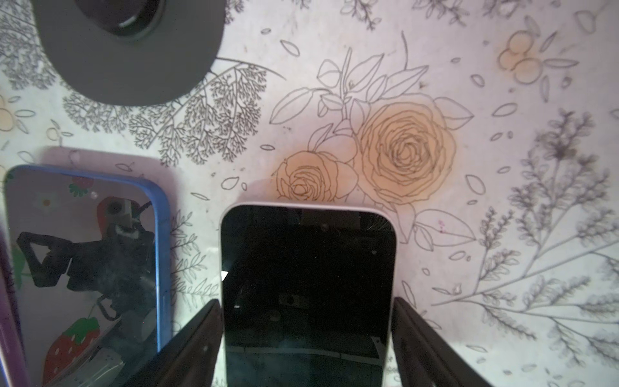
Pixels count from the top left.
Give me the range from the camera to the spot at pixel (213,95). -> Around 0.090 m.
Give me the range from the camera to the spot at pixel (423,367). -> Around 0.069 m.
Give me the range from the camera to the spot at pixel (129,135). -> Around 0.096 m.
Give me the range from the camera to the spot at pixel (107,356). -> Around 0.103 m.
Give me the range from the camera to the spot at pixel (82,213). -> Around 0.092 m.
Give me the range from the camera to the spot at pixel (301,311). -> Around 0.091 m.
